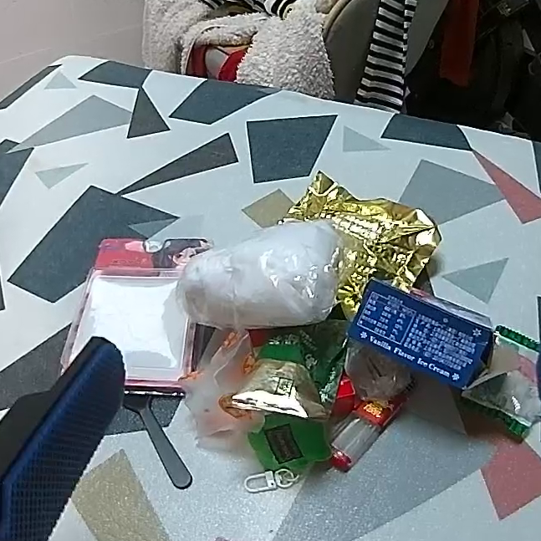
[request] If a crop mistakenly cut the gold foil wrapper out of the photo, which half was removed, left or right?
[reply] Right
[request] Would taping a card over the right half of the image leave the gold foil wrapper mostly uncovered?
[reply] No
